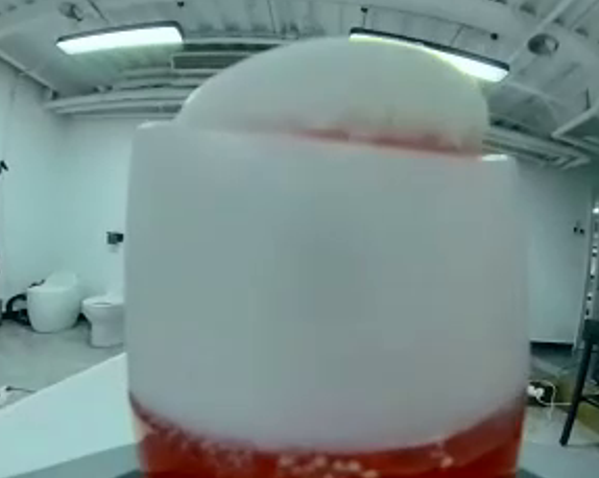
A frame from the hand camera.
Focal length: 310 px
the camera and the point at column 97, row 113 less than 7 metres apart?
yes
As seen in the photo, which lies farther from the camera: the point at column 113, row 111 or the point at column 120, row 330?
point at column 113, row 111
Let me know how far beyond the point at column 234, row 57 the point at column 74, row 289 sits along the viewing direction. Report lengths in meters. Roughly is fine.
0.4
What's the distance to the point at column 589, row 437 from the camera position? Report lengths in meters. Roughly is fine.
1.4
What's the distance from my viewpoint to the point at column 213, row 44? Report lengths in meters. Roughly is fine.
2.5
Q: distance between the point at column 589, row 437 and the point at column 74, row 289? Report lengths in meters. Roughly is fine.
4.8
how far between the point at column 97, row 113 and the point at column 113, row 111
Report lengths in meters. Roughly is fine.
0.3
